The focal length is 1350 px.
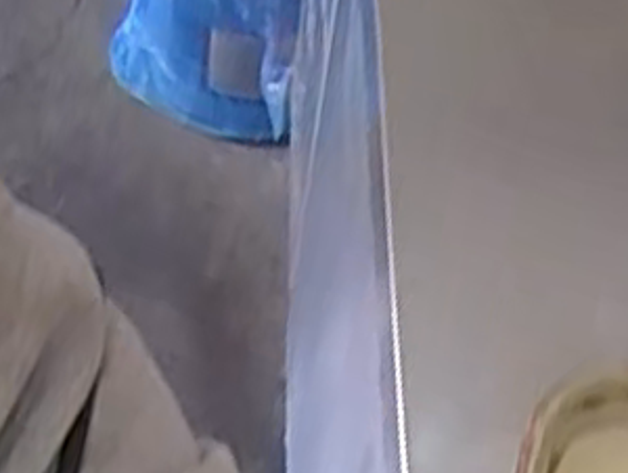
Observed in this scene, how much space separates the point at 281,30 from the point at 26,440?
4.028ft

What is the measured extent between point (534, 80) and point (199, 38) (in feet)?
2.714

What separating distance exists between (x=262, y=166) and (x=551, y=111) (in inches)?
34.49

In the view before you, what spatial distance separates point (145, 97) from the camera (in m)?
1.749

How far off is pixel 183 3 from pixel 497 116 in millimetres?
788

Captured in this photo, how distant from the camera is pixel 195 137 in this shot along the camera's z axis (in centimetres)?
173.4

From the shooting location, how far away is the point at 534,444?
0.427m

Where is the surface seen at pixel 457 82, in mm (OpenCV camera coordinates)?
(90, -97, 861)

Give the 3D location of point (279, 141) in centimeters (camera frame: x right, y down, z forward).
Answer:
(-4.2, -11.5, 163.1)

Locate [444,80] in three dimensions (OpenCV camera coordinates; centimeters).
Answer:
(8.3, -9.9, 86.9)

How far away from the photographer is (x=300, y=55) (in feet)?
4.874

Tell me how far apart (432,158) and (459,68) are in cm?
6.8

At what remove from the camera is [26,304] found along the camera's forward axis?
0.276 m

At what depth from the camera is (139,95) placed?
68.98 inches

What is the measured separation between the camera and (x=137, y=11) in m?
1.664

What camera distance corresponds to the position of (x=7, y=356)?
26.9 cm

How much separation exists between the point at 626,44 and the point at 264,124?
2.869 ft

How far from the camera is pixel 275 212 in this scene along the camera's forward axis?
1682mm
